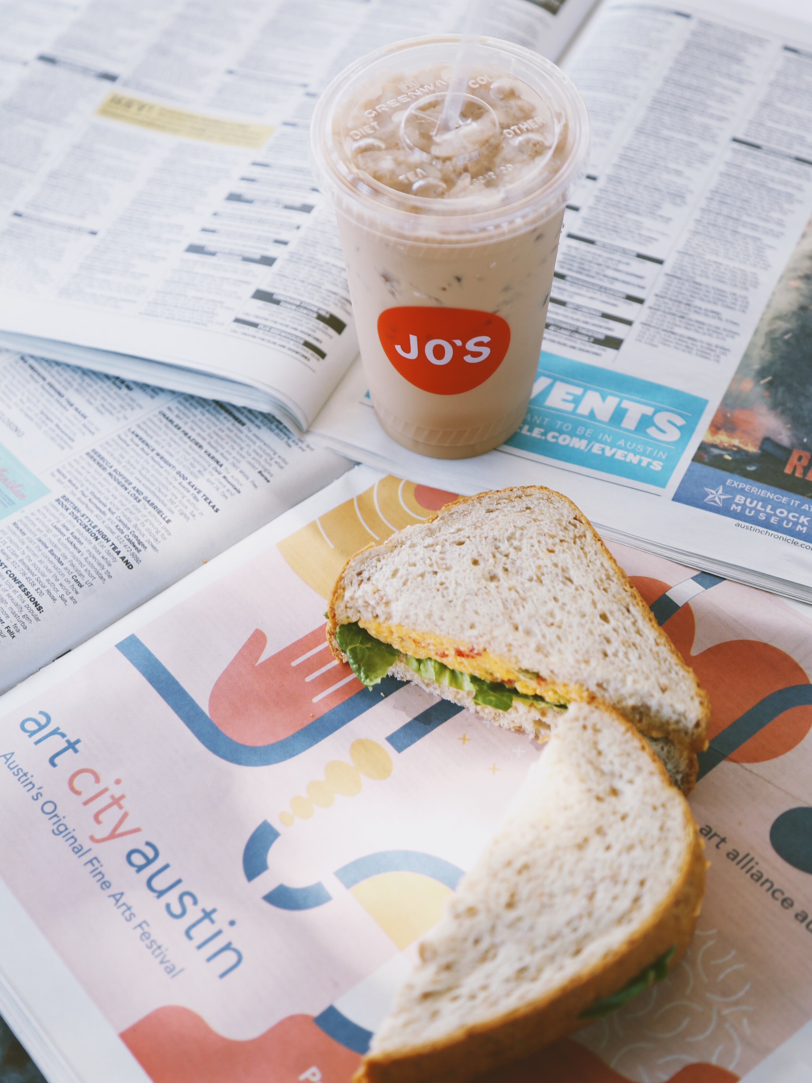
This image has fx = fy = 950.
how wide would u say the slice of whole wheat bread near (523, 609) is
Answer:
Maybe 3.3 in.
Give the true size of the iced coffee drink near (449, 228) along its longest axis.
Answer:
5.8 in, roughly.
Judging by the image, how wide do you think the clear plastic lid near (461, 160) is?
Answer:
Something like 3.7 in.
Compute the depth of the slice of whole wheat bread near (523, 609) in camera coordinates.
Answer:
I'd estimate 13.9 in.
